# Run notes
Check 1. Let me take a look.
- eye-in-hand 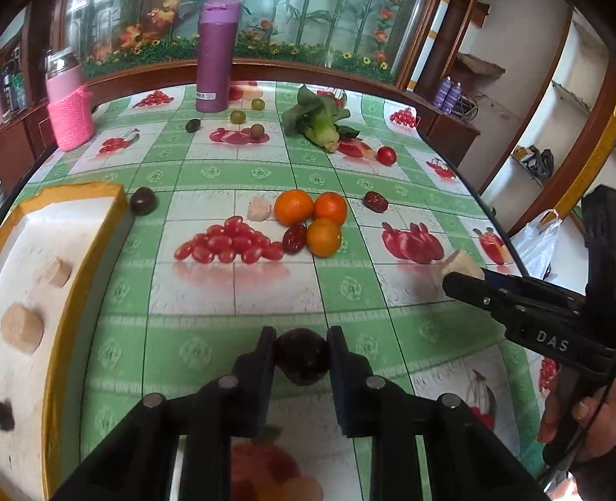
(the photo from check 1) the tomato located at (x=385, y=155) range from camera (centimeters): 36.3
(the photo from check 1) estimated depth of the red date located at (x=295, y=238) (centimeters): 21.0
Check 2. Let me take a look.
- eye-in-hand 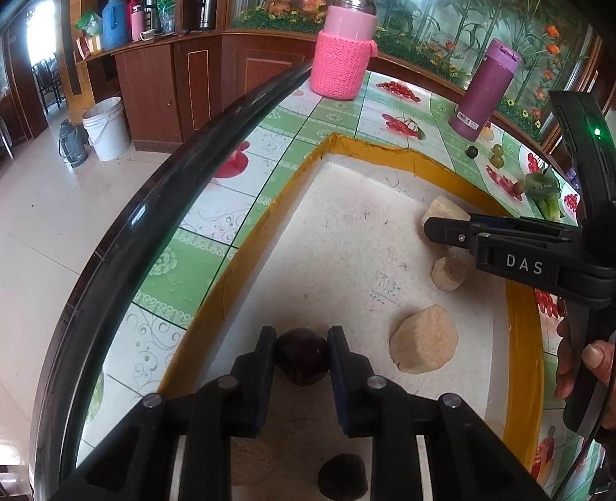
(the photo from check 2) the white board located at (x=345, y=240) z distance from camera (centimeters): 17.1
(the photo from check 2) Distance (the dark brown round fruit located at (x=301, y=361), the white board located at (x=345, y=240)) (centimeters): 9.2
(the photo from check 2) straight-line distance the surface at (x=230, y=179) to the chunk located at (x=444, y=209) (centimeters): 16.7
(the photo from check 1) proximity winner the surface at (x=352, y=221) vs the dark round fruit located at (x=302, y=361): dark round fruit located at (x=302, y=361)
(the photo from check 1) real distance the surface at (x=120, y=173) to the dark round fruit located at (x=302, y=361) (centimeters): 30.2
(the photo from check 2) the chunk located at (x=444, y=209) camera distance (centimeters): 17.3
